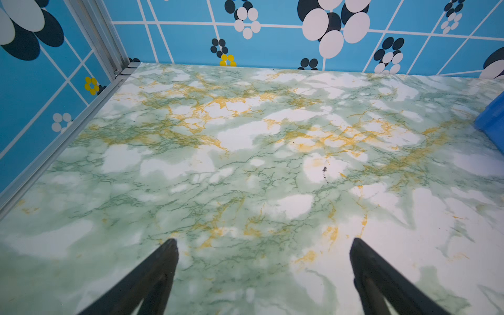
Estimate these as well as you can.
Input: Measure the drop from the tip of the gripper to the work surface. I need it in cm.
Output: ~8 cm
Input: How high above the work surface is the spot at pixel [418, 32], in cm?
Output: ~7 cm
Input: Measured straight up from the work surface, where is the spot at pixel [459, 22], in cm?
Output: ~9 cm
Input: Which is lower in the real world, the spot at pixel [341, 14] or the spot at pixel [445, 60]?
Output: the spot at pixel [445, 60]
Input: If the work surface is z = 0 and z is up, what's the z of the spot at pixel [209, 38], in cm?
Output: ~3 cm
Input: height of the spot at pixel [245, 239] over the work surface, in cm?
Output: ~0 cm
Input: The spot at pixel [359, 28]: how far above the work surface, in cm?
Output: ~7 cm
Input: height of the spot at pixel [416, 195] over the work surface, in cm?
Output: ~0 cm
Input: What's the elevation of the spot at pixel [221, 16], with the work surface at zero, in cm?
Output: ~7 cm
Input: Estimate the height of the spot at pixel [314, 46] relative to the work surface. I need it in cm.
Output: ~3 cm
